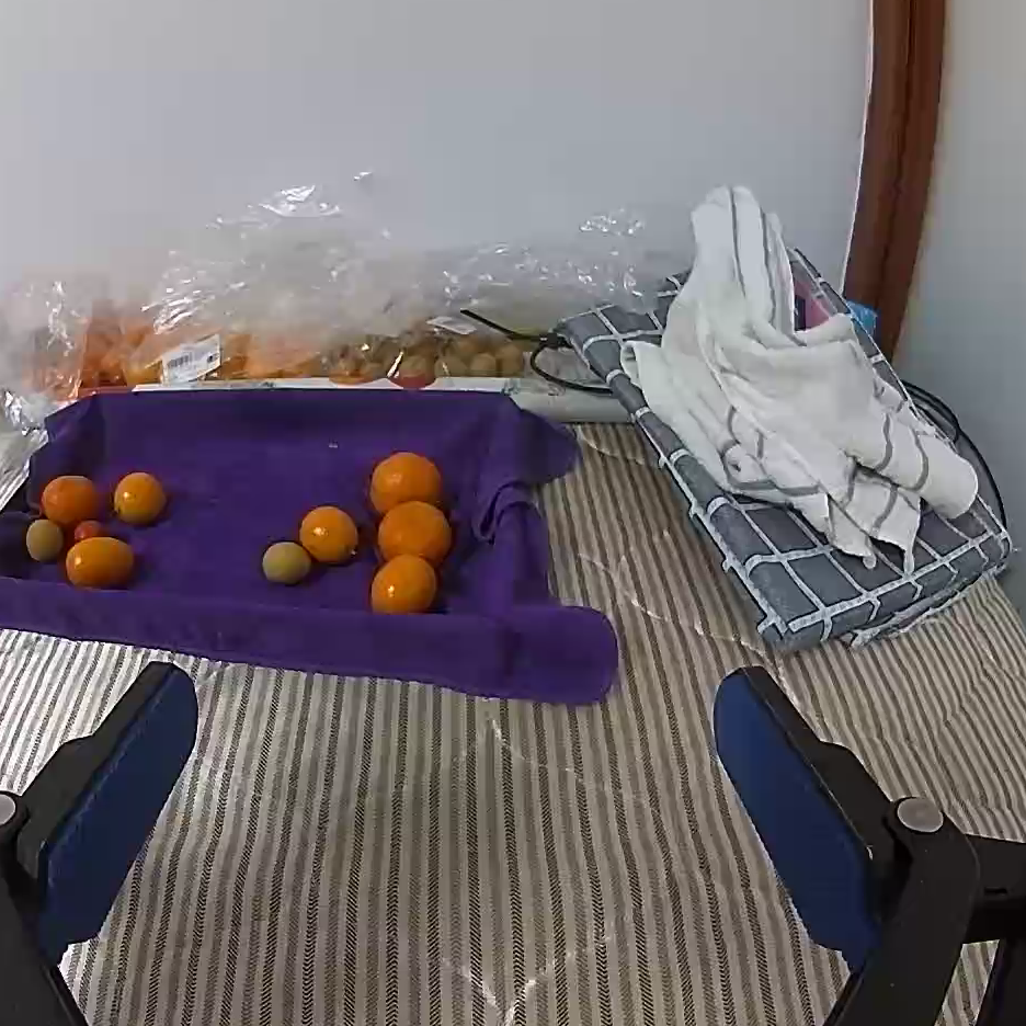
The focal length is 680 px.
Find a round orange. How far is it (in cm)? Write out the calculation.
Location: (402, 477)
Edge pixels: (371, 485), (440, 477)
Size in the image = sqrt((440 - 371)**2 + (485 - 477)**2) = 69 px
Physical size ~ 4.0 cm
Distance from the camera = focal length * physical size / size in the image = 680 * 4.0 / 69 = 39.4 cm
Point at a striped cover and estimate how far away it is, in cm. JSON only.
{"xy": [402, 918], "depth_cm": 22.2}
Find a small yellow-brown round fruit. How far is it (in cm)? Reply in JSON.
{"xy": [287, 561], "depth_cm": 35.5}
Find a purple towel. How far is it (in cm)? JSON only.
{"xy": [244, 463], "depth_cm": 45.4}
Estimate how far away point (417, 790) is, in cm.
27.0
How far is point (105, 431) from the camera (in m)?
0.468
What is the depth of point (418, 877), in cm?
23.8
